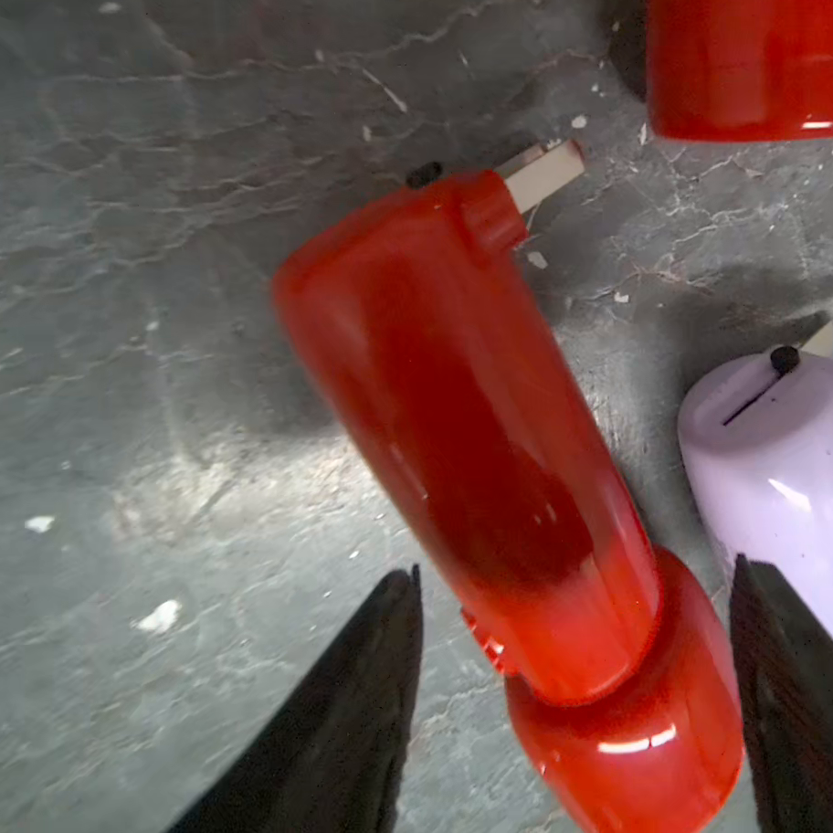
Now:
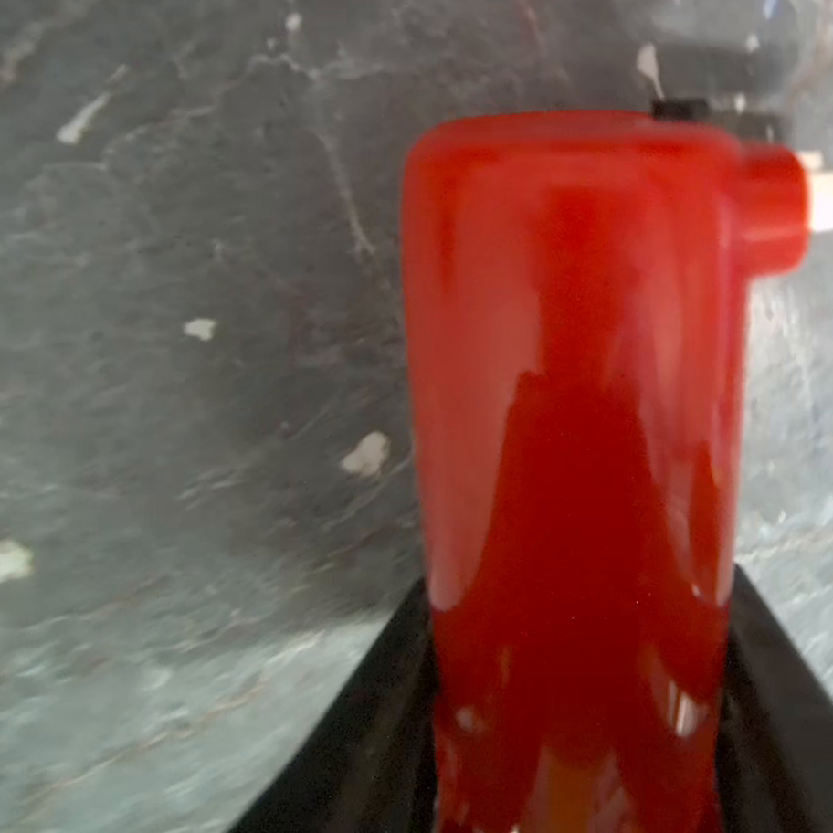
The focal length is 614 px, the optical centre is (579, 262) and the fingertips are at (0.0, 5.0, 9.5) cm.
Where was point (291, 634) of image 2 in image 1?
[71, 764]
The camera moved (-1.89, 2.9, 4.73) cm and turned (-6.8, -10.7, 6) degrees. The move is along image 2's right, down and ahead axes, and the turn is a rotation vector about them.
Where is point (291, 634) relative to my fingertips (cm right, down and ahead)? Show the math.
Same point in image 1: (71, 764)
Lens distortion: small, but non-square pixels can throw off triangulation
Estimated depth ≈ 9.5 cm
Right of the camera ≈ -4.4 cm
Down from the camera ≈ 5.4 cm
From the fingertips = (right, down, depth) − fingertips = (-4.4, 5.4, 9.5) − (0.0, 5.0, 9.5) = (-4.4, 0.4, 0.0) cm
Would closing now pinch that exact spot? maybe
